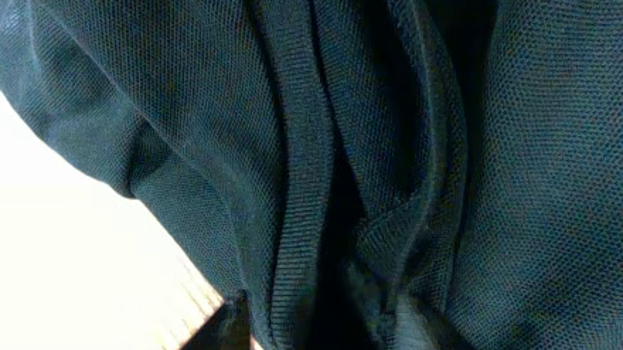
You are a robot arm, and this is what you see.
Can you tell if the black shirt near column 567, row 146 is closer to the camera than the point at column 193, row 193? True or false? True
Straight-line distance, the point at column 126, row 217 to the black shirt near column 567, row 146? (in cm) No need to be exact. ~15 centimetres
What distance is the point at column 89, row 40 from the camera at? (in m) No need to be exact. The point at column 89, row 40 sits about 0.11 metres away.
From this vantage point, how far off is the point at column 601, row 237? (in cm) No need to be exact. About 9 centimetres from the camera.
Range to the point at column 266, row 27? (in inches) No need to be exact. It's 4 inches away.
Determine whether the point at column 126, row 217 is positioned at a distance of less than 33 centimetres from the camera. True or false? True
